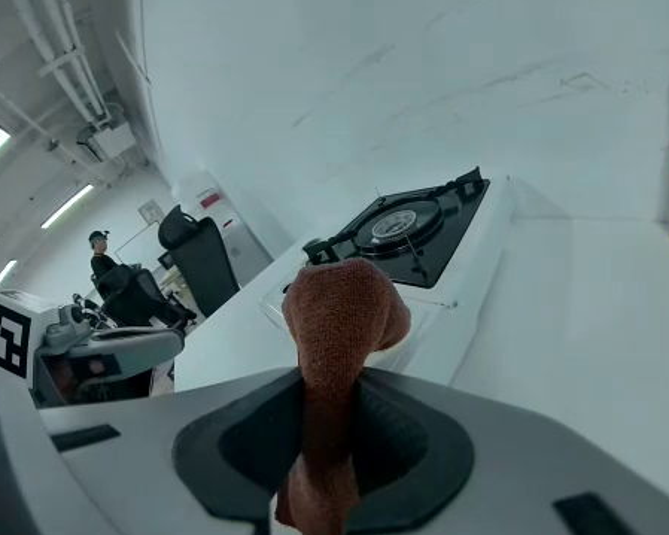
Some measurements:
is the spot at (148, 274) behind the cloth @ (337, 324) depth-wise
Answer: Yes
Distance of the spot at (438, 224) from the lens? Report lengths in millimetres. Tell me briefly.
Answer: That's 253 mm.
Let me check the distance from the spot at (467, 271) to the cloth @ (337, 324). Report lengths in millimetres. Tell me briefly.
Answer: Roughly 147 mm.
Depth-wise, the spot at (124, 279) or the spot at (392, 137): which comes first? Tell me briefly.
Answer: The closer one is the spot at (392, 137).
